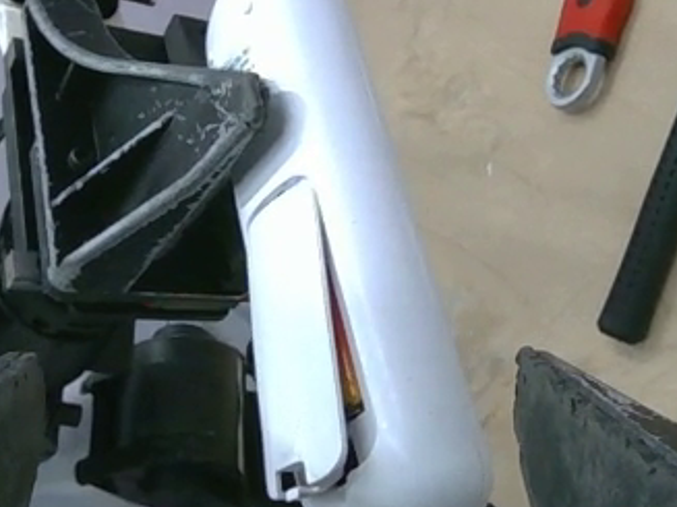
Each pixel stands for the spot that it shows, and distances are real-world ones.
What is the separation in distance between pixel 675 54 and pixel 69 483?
34.8cm

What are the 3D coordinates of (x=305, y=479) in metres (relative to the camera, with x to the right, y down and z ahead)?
(-0.006, 0.042, 0.170)

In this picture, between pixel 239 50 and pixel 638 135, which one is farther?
pixel 638 135

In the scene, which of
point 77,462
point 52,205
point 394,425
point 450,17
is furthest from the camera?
point 450,17

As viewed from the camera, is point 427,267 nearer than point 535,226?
Yes

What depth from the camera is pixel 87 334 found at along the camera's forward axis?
0.309 metres

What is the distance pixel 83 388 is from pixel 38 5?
9.58 inches

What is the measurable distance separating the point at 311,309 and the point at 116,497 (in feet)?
1.026

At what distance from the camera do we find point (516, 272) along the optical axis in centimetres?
44.1

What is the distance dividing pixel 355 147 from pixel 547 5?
12.77 inches

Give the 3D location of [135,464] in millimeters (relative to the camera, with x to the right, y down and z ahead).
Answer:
(-94, 97, 415)

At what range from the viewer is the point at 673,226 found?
1.183 ft

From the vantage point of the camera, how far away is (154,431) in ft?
1.378

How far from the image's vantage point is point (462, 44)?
0.529m

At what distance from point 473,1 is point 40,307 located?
0.365 meters

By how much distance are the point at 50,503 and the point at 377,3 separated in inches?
15.24

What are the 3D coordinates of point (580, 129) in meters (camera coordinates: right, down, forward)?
(0.114, -0.059, 0.430)

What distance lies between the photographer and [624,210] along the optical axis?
397 millimetres

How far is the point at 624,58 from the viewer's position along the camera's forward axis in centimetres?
41.8

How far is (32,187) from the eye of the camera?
253 millimetres

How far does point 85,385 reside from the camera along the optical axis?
1.494 ft

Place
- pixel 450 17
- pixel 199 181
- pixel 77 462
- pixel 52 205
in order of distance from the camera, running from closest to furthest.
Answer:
1. pixel 199 181
2. pixel 52 205
3. pixel 77 462
4. pixel 450 17

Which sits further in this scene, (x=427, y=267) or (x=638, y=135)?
(x=638, y=135)
